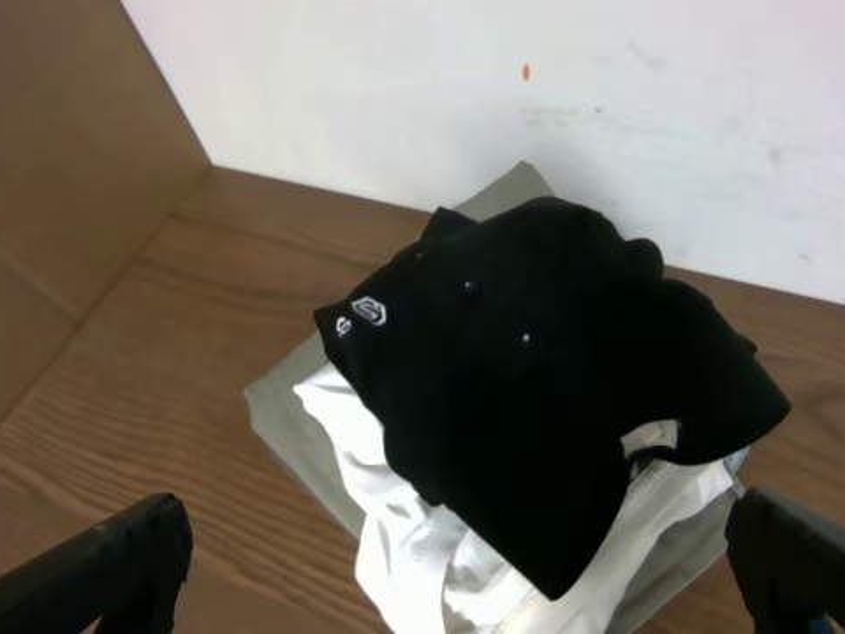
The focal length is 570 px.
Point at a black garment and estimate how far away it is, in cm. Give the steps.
Location: (516, 342)
Edges: (408, 482), (662, 272)
Apparent size = sqrt((662 - 408)^2 + (482 - 272)^2) = 330 px
Physical size: about 18.0 cm
Distance from the camera = focal length * physical size / apparent size = 570 * 18.0 / 330 = 31.1 cm
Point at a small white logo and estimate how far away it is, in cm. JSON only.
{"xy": [368, 307], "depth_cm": 34.4}
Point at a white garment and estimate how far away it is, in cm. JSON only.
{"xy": [446, 589], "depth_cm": 28.7}
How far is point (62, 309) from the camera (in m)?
0.49
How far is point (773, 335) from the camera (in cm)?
46.4
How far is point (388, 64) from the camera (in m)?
0.44
